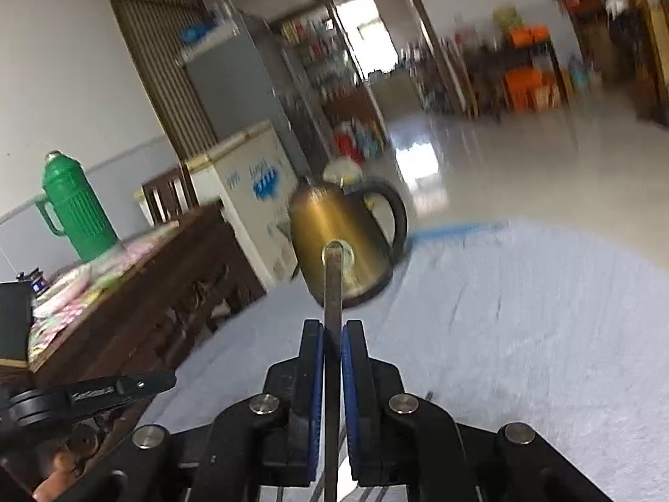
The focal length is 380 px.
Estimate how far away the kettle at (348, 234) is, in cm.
62.1
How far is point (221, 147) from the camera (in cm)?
179.1
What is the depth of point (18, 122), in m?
1.246
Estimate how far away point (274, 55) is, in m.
2.937
